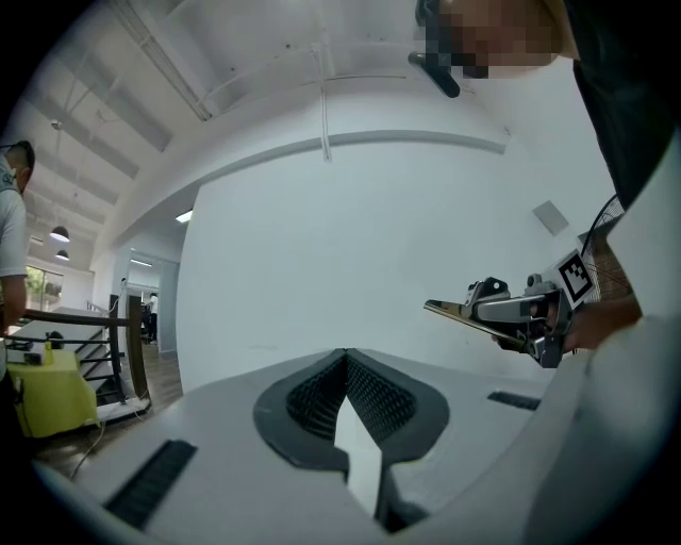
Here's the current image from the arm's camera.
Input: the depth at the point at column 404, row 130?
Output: 72.6cm.
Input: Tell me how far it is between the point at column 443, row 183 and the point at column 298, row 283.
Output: 87.9cm.
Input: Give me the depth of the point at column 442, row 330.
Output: 56.5cm.
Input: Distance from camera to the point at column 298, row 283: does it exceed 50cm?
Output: Yes.
